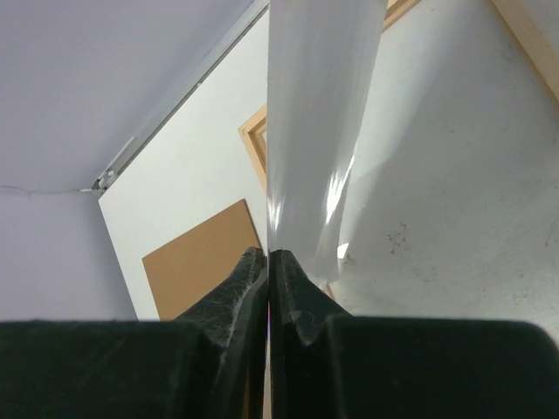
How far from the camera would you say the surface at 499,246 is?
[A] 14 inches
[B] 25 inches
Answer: A
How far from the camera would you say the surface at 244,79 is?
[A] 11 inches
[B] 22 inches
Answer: B
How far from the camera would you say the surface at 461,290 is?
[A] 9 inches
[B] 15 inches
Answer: B
